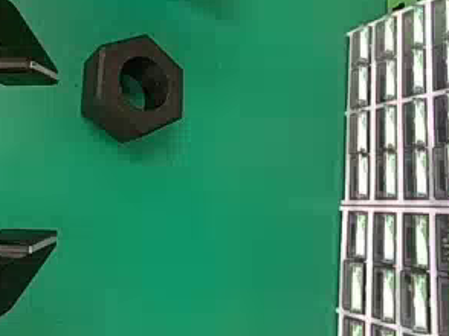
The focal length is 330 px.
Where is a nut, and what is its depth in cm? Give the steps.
Location: (106, 98)
Edges: (132, 37), (132, 139)
Size in the image = 139 - 37 = 102 px
Physical size ~ 9.2 cm
Depth = focal length * physical size / size in the image = 330 * 9.2 / 102 = 29.8 cm
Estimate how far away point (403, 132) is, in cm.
50.2
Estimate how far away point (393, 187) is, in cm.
49.4
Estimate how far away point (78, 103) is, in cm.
31.3
